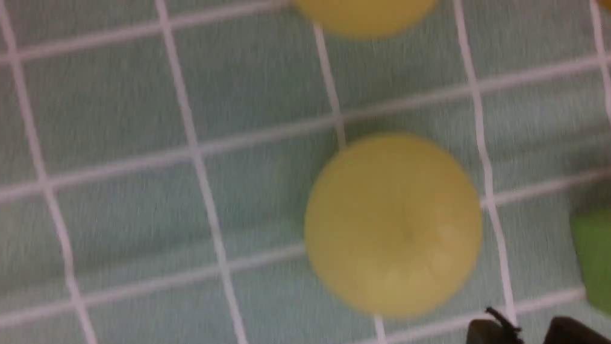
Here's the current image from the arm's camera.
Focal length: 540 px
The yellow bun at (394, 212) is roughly 53mm across.
